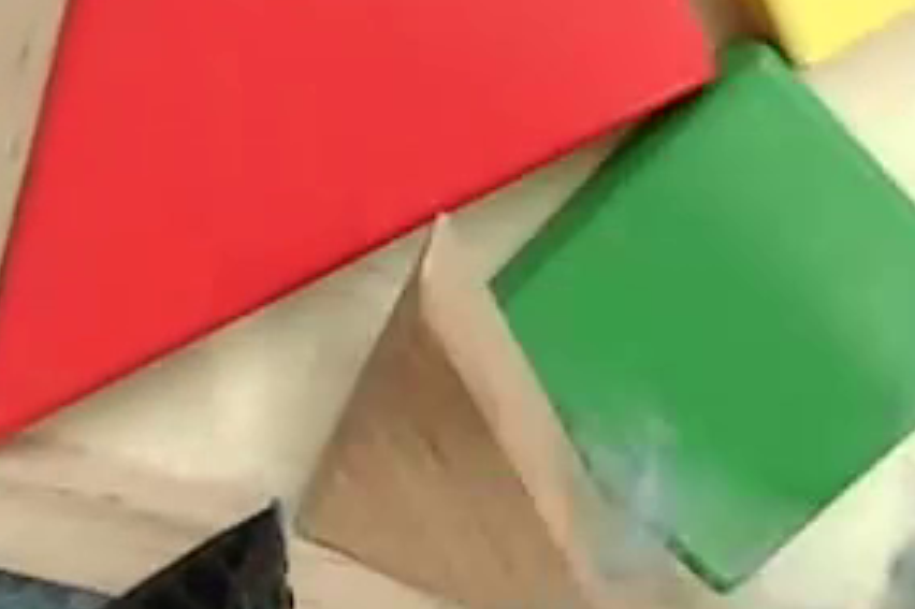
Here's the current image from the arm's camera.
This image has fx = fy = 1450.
**Quick one: tapping the tan wooden triangle to move it farther from the green square. left or right side, as seen in the image?**
right

**If the image's left-right axis were kept as is, which side of the green square would the tan wooden triangle be on: right or left?**
left

**Scanning the photo from top to bottom, do you reach the green square before the tan wooden triangle?**
yes

